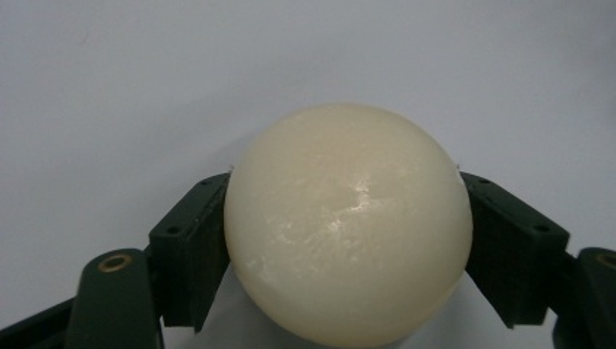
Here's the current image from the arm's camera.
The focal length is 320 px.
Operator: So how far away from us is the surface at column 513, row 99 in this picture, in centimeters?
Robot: 14.0 centimeters
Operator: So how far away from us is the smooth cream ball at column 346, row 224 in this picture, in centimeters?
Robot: 6.3 centimeters
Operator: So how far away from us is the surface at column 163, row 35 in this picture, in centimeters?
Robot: 15.1 centimeters
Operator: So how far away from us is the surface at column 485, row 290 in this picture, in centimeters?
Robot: 7.9 centimeters
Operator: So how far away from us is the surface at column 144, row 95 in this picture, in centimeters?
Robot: 13.5 centimeters
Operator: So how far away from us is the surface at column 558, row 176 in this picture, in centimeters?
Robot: 12.4 centimeters
